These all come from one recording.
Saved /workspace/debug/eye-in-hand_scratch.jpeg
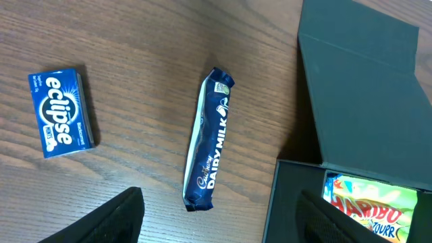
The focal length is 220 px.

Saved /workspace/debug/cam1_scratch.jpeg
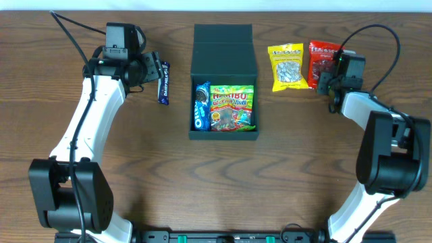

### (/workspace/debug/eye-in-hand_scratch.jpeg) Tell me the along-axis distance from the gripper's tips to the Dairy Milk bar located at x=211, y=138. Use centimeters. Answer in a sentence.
The along-axis distance from the fingertips to the Dairy Milk bar located at x=211, y=138 works out to 12.2 centimetres.

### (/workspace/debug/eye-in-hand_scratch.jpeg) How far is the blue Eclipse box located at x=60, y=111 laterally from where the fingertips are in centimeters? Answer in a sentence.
The off-center distance of the blue Eclipse box located at x=60, y=111 from the gripper centerline is 14.0 centimetres left.

